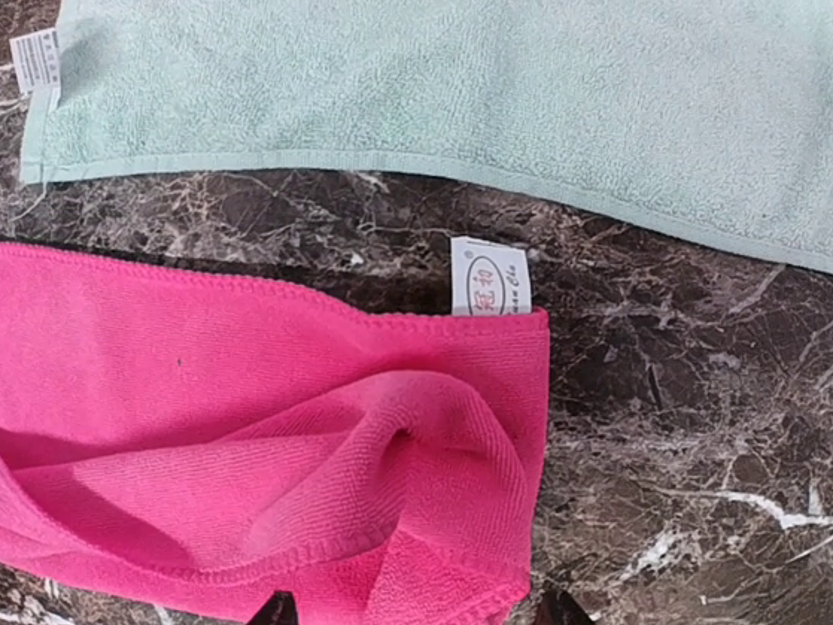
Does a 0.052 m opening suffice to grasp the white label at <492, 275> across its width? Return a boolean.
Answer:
True
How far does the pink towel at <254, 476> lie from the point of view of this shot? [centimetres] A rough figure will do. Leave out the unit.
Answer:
14
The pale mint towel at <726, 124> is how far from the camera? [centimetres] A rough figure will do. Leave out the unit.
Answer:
16
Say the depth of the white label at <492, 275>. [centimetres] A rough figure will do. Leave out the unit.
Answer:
16
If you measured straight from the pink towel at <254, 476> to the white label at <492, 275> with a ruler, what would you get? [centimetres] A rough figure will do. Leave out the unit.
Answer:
10
